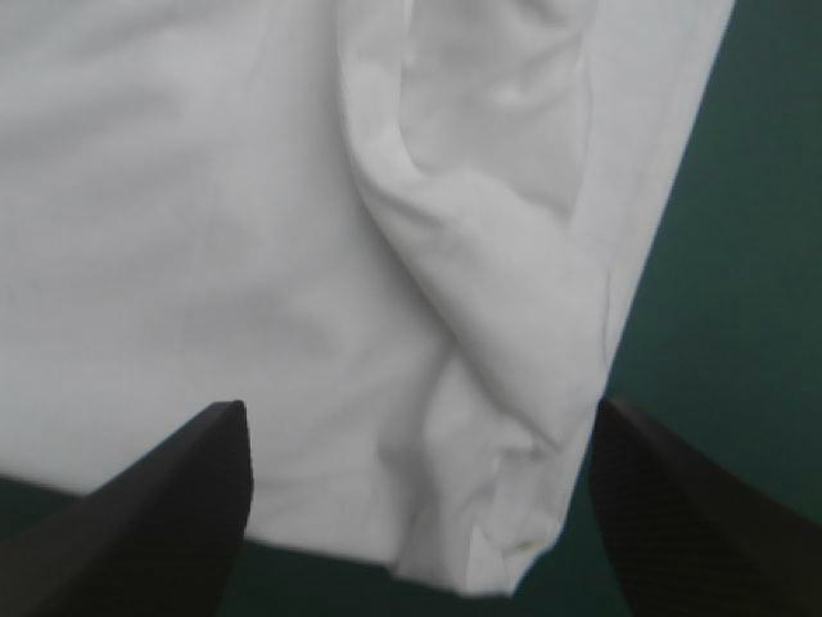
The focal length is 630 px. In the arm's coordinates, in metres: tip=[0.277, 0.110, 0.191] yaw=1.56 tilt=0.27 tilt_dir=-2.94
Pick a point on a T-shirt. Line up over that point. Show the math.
T-shirt: pixel (502, 257)
Where the gripper would land: (429, 339)
Error right in the picture ≈ 0.025 m
Error up in the picture ≈ 0.030 m
Picture right, in the arm's axes = (cos(yaw), sin(yaw)) = (cos(1.56), sin(1.56)) = (0.011, 1.000)
Picture up, in the arm's axes = (-sin(yaw), cos(yaw)) = (-1.000, 0.011)
Move = error right · picture right + error up · picture up = 0.025 · (0.011, 1.000) + 0.030 · (-1.000, 0.011) = (-0.030, 0.025) m
New position = tip + move = (0.277, 0.110) + (-0.030, 0.025) = (0.247, 0.135) m
Length of the move = √((-0.030)² + 0.025²) = 0.039 m
Lined up already (within 0.02 m)? 0.039 ≥ 0.02, so no
